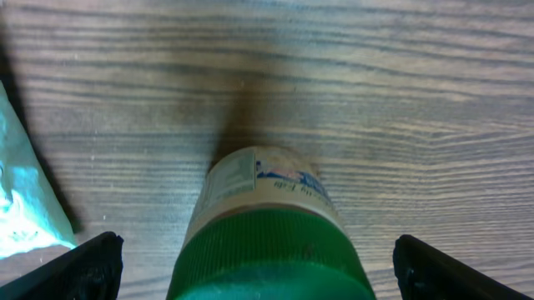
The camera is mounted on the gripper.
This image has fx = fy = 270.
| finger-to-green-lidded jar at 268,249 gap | 2.5 cm. |
